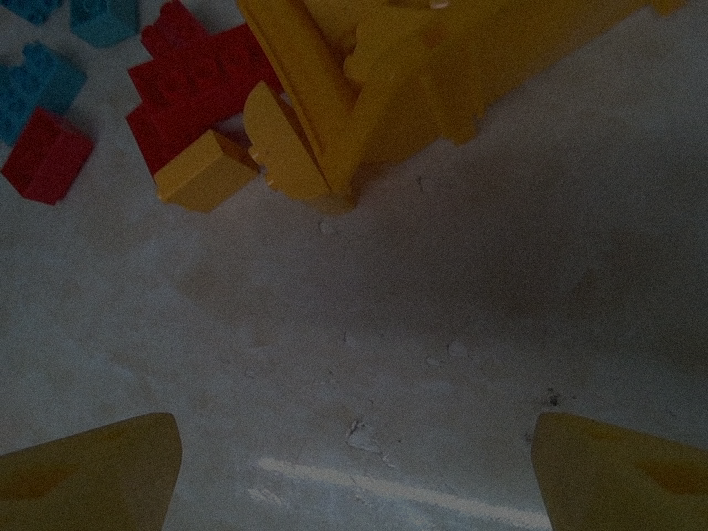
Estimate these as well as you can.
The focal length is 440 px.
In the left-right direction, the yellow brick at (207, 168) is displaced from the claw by 6.8 centimetres to the left.
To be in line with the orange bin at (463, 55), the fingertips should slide 3.1 centimetres to the right.
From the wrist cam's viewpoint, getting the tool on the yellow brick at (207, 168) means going up.
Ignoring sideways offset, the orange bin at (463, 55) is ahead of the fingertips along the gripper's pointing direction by 7.1 centimetres.
